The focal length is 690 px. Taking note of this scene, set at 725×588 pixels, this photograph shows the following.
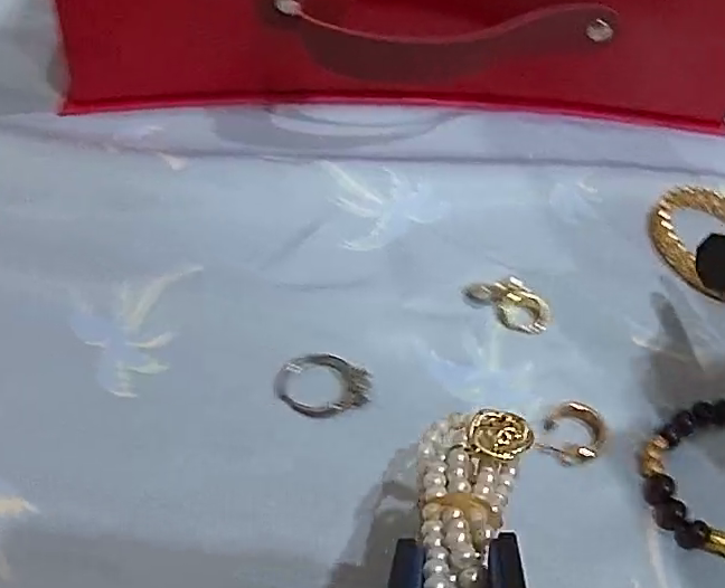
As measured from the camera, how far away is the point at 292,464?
0.171m

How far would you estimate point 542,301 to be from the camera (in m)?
0.217

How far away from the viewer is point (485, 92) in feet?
0.969

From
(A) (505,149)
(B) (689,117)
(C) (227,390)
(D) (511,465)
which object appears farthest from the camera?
(B) (689,117)

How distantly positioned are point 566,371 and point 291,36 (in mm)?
170

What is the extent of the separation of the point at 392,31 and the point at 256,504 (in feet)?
0.630

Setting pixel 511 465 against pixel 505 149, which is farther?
pixel 505 149

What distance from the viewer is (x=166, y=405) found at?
0.180 meters

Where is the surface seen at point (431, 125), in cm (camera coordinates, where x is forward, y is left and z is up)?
(28.1, -2.7, 7.1)

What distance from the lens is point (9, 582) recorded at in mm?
141

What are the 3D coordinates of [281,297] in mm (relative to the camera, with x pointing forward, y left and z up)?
(209, 25, -1)

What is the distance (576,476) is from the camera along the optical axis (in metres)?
0.175

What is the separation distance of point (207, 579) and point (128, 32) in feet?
0.684

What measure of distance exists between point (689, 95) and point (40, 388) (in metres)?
0.306

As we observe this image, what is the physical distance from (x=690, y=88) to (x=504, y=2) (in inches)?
4.35

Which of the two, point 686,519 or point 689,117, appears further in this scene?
point 689,117

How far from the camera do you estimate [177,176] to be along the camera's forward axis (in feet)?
0.783

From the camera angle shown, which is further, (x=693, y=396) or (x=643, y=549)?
(x=693, y=396)

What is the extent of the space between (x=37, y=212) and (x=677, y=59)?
10.92 inches

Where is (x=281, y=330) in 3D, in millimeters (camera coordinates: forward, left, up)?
(201, 24, -10)

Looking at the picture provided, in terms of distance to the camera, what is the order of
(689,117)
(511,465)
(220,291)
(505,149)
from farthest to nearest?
(689,117) > (505,149) > (220,291) > (511,465)

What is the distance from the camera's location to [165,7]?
0.246 metres

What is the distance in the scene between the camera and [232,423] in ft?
0.584
